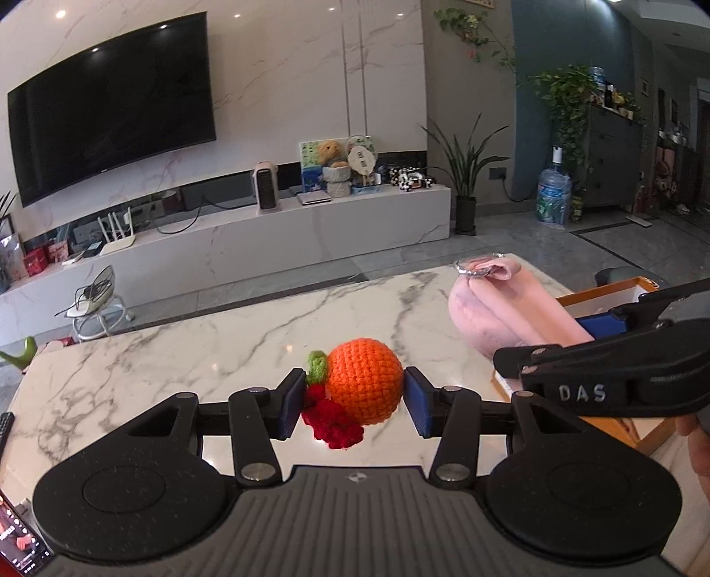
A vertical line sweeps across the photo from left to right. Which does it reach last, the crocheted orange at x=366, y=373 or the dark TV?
the crocheted orange
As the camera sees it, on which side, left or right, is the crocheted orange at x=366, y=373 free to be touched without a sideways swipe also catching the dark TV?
right
